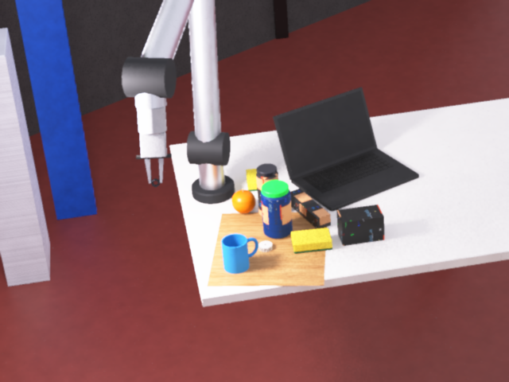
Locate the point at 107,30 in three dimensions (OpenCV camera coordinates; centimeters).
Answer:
(-74.8, -81.7, 562.8)

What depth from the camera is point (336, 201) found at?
3.222 metres

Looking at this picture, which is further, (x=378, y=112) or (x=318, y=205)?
(x=378, y=112)

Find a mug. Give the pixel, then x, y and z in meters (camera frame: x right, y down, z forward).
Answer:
(237, 252), at (-0.045, 0.163, 2.926)

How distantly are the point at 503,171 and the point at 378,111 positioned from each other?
2.214 metres

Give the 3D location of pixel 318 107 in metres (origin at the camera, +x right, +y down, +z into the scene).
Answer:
(0.196, -0.255, 3.385)

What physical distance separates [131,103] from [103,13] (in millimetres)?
499

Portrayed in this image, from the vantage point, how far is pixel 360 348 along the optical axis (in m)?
3.908

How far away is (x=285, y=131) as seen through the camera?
333.6 cm

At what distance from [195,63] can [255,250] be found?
22.38 inches

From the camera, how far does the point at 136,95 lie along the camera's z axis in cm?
271.0

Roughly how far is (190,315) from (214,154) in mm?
1112

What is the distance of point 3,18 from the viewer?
521.7cm

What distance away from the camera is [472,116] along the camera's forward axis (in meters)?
3.651

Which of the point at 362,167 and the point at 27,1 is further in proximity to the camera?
the point at 27,1

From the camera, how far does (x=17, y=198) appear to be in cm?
421.4

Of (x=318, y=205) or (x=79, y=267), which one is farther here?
(x=79, y=267)

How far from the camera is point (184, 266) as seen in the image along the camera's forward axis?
444.0 cm

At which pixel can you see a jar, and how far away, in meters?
(276, 209), 3.038 meters
